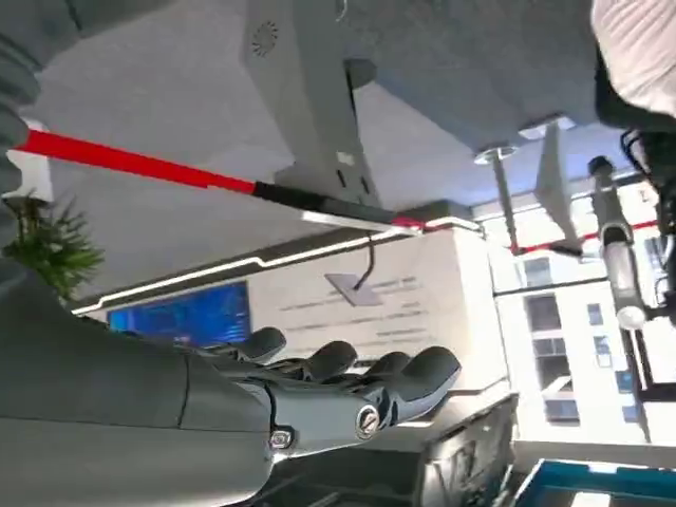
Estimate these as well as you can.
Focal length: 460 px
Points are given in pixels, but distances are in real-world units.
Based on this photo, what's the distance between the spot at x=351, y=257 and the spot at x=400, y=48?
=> Approx. 363 centimetres
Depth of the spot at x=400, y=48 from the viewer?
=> Approx. 221 centimetres
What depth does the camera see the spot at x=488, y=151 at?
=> Approx. 386 centimetres
